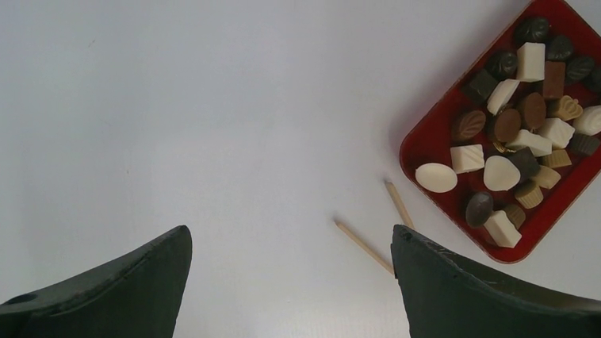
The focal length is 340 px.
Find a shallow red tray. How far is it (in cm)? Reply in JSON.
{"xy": [426, 143], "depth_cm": 34.0}
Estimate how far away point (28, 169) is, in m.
0.317
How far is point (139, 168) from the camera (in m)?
0.324
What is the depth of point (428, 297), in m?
0.108
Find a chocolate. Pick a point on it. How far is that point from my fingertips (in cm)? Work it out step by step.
Where the fingertips would meet: pixel (290, 232), depth ≈ 14.9 cm
Chocolate: pixel (468, 124), depth ≈ 33.0 cm
Forward = object depth − fingertip depth = 33.0 − 14.9 = 18.1 cm
Right of the fingertips ≈ 17.2 cm
Down from the fingertips ≈ -8.3 cm
Total distance = √(forward² + right² + down²) = √(18.1² + 17.2² + (-8.3)²) = 26.3 cm
